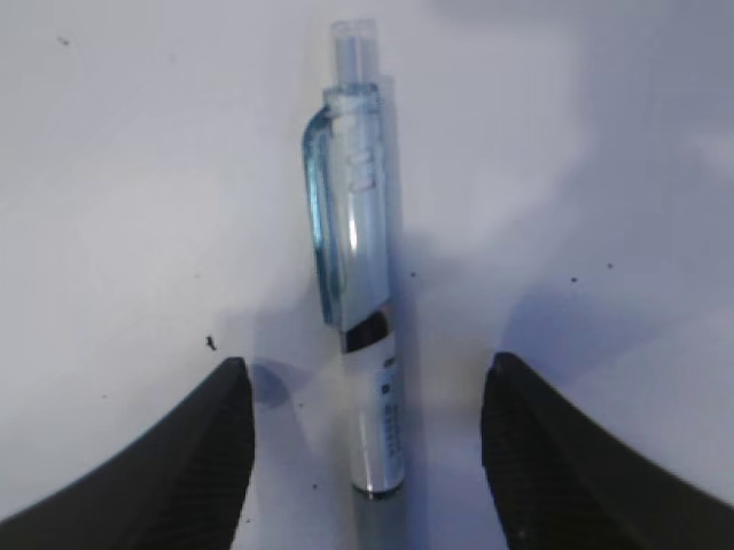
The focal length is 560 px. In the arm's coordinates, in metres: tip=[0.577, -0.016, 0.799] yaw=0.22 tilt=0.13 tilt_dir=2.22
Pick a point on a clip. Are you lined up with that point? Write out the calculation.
Clip: pixel (322, 252)
Going straight down, the gripper lands at: (364, 371)
Offset right in the picture ≈ -0.009 m
Offset up in the picture ≈ 0.026 m
Picture right, in the arm's axes = (cos(yaw), sin(yaw)) = (cos(0.22), sin(0.22)) = (0.976, 0.218)
Picture up, in the arm's axes = (-sin(yaw), cos(yaw)) = (-0.218, 0.976)
Move = offset right * picture right + offset up * picture up = -0.009 * (0.976, 0.218) + 0.026 * (-0.218, 0.976) = (-0.014, 0.023) m
Goal = tip + move = (0.577, -0.016) + (-0.014, 0.023) = (0.563, 0.007) m
Distance to move = sqrt((-0.014)^2 + 0.023^2) = 0.027 m
Lined up (within 0.02 m)? 0.027 >= 0.02, so no
